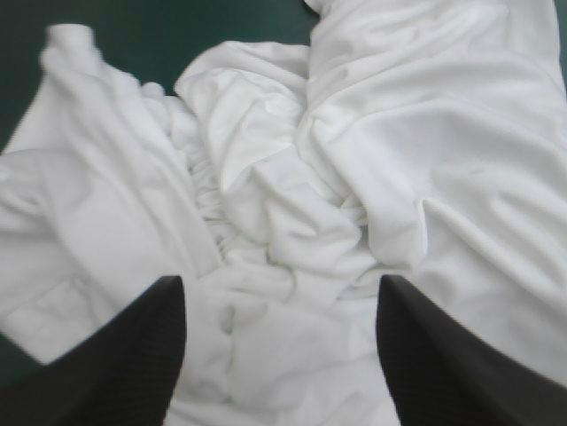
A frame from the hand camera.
further back: pixel (131, 91) or pixel (34, 406): Pixel (131, 91)
range to the T-shirt seen at (354, 177): 20.1 centimetres
pixel (140, 311) depth: 9.5 centimetres
pixel (508, 62) range from camera: 21.4 centimetres
pixel (219, 275) distance from viewpoint: 20.3 centimetres
pixel (351, 154) camera depth: 20.2 centimetres
